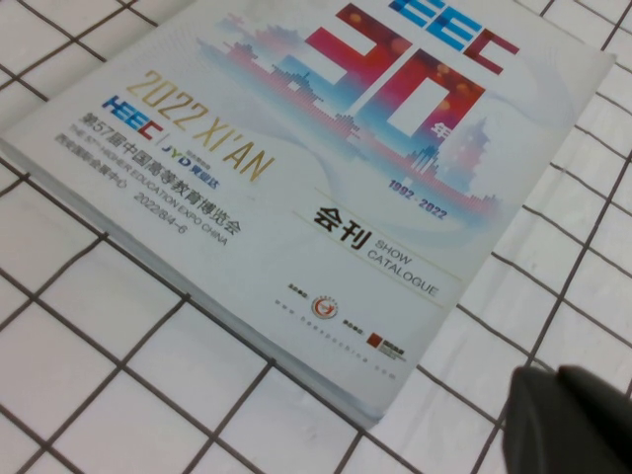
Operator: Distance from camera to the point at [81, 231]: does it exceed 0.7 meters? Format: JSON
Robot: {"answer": false}
